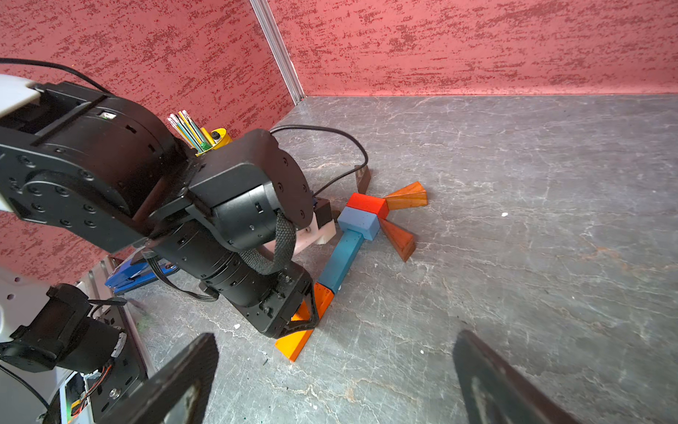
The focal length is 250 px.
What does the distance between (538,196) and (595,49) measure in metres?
0.27

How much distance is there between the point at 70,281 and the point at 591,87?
1.14 m

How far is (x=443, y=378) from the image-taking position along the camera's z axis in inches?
9.76

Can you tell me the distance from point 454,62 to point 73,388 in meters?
0.87

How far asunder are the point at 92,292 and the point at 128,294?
0.416 ft

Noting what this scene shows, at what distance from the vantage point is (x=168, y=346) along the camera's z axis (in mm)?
373

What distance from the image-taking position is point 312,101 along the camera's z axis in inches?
31.33

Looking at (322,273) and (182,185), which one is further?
(322,273)

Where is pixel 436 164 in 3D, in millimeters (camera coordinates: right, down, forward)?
(170, -77, 437)

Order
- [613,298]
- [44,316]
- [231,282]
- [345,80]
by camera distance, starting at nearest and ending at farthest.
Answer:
1. [231,282]
2. [613,298]
3. [44,316]
4. [345,80]

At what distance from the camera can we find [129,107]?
163 mm

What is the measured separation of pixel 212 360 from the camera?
0.301 feet

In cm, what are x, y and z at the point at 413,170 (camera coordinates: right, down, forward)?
(13.3, -7.0, 44.6)

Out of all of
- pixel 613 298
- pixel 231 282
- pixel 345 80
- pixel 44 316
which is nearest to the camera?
pixel 231 282

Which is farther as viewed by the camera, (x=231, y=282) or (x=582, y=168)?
(x=582, y=168)

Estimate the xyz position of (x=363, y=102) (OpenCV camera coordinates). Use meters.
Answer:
(0.066, -0.280, 0.673)

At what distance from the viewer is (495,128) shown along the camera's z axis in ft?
1.46

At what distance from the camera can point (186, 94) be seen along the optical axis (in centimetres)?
64.3

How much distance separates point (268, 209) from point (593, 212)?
37.7 cm

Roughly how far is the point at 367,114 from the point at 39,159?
593 mm

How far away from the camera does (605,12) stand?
1.214 ft

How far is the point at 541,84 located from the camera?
1.567 feet

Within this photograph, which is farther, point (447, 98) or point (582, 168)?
point (447, 98)
